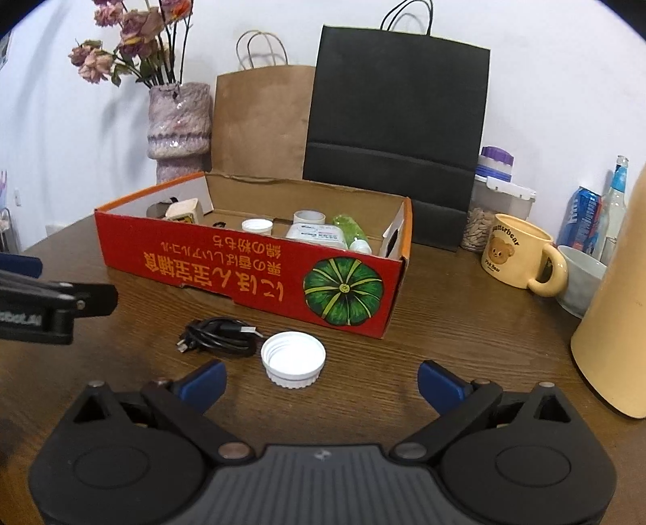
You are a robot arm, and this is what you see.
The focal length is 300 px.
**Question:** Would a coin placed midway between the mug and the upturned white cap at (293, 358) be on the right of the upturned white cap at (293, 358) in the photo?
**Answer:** Yes

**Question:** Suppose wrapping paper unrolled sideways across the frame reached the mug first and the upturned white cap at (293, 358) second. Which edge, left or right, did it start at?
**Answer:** Right

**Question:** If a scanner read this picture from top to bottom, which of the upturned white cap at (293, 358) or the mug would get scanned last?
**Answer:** The upturned white cap

